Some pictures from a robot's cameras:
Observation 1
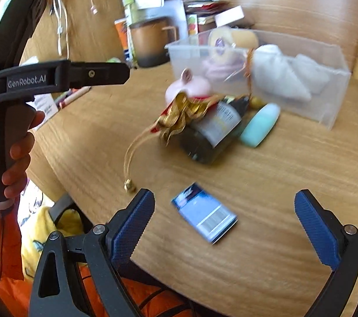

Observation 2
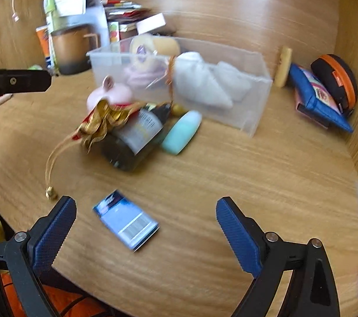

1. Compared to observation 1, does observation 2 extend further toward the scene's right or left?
right
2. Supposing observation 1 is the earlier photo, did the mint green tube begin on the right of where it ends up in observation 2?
yes
